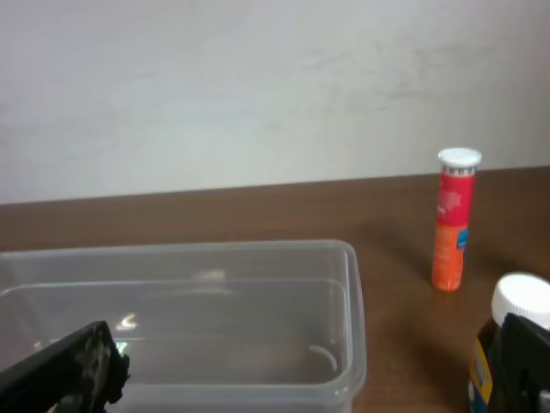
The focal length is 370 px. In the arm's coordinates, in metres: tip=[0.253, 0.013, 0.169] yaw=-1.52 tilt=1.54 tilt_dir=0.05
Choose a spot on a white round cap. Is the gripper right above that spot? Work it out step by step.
White round cap: at (526, 297)
Going straight down, the gripper lands: below the picture
Offset right in the picture ≈ 0.116 m
Offset up in the picture ≈ 0.084 m
Picture right, in the arm's axes = (cos(yaw), sin(yaw)) = (cos(-1.52), sin(-1.52)) = (0.051, -0.999)
Picture up, in the arm's axes = (-sin(yaw), cos(yaw)) = (0.999, 0.051)
Move = offset right × picture right + offset up × picture up = 0.116 × (0.051, -0.999) + 0.084 × (0.999, 0.051) = (0.090, -0.112) m
New position = tip + move = (0.253, 0.013) + (0.090, -0.112) = (0.343, -0.099) m
Distance to move = √(0.090² + (-0.112)²) = 0.144 m
Lined up (within 0.02 m)? 0.144 ≥ 0.02, so no
